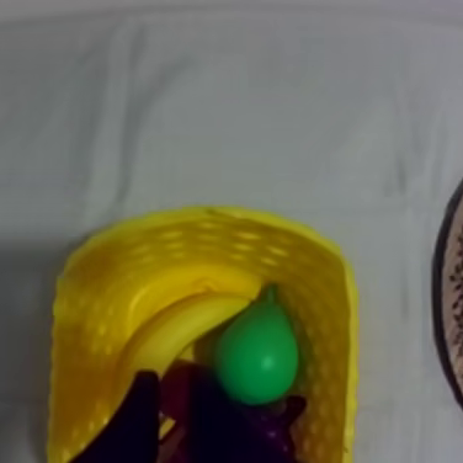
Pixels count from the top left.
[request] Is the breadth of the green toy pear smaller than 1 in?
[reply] nope
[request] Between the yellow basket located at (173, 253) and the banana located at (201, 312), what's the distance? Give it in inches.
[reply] approx. 2.0 in
